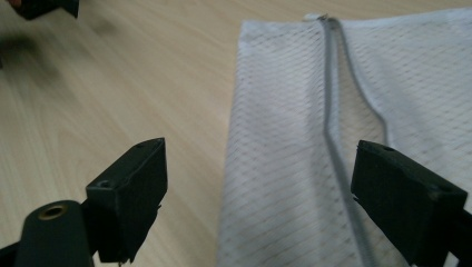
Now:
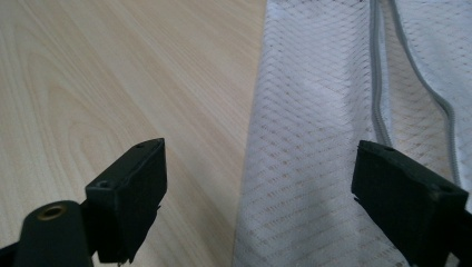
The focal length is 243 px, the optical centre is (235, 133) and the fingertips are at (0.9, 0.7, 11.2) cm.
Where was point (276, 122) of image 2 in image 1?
[248, 145]
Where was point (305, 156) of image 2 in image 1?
[272, 171]
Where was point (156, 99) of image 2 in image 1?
[147, 135]
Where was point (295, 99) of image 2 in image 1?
[264, 123]
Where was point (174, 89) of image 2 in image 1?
[162, 125]
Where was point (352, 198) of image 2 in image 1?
[314, 204]
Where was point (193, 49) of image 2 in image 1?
[177, 88]
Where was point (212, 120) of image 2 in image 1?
[194, 149]
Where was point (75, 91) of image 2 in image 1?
[80, 134]
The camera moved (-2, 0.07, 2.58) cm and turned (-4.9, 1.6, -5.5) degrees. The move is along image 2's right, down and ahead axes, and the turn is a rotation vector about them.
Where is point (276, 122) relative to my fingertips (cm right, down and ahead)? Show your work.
Same point in image 1: (248, 145)
Lens distortion: small
With the camera's turn undone = (248, 145) rotated by (4.9, -1.6, 5.5) degrees = (241, 125)
Parallax in x = 241 − 276 = -35 px
Pixels from centre = 241 − 235 = 6 px
Depth = (focal length × move right − pixels from centre × move ahead) / parallax = (243 × (-2) − 6 × 2.58) / (-35) = (-486 − 15.48) / (-35) = -501.48 / (-35) = 14.3 cm
Right of the camera = (x − centre x) × depth / focal length = (276 − 235) × 14.3 / 243 = 2.4 cm
Down from the camera = (y − centre y) × depth / focal length = (122 − 133) × 14.3 / 243 = -0.6 cm
Offset = (right, down, depth) − fingertips = (2.4, -0.6, 14.3) − (0.9, 0.7, 11.2) = (1.5, -1.3, 3.1) cm
Between the fingers? no
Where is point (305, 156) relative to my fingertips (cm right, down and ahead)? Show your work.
Same point in image 1: (272, 171)
Lens distortion: small
With the camera's turn undone = (272, 171) rotated by (4.9, -1.6, 5.5) degrees = (262, 153)
Parallax in x = 262 − 305 = -43 px
Pixels from centre = 262 − 235 = 27 px
Depth = (focal length × move right − pixels from centre × move ahead) / parallax = (243 × (-2) − 27 × 2.58) / (-43) = (-486 − 69.66) / (-43) = -555.66 / (-43) = 12.9 cm
Right of the camera = (x − centre x) × depth / focal length = (305 − 235) × 12.9 / 243 = 3.7 cm
Down from the camera = (y − centre y) × depth / focal length = (156 − 133) × 12.9 / 243 = 1.2 cm
Offset = (right, down, depth) − fingertips = (3.7, 1.2, 12.9) − (0.9, 0.7, 11.2) = (2.8, 0.5, 1.7) cm
Between the fingers? maybe
